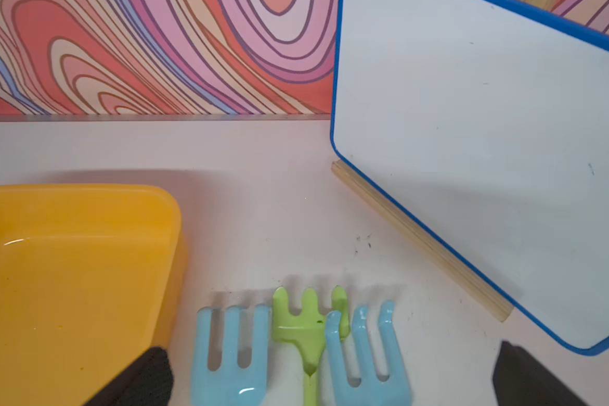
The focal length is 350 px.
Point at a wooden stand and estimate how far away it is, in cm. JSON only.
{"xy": [422, 244], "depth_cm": 33.9}
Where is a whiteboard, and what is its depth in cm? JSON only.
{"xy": [557, 152], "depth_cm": 21.9}
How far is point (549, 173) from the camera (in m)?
0.229
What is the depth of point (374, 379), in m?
0.301
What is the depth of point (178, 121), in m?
0.514
